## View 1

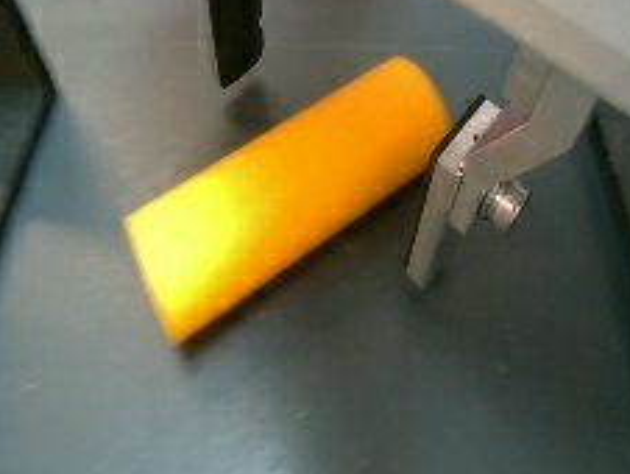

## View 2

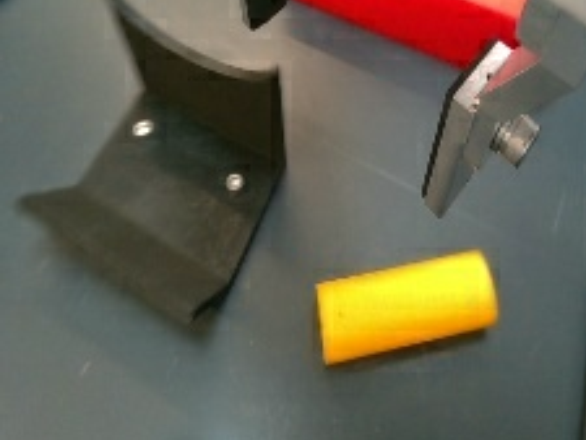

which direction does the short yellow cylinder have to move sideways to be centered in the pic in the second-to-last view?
Right.
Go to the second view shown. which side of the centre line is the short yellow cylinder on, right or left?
Right.
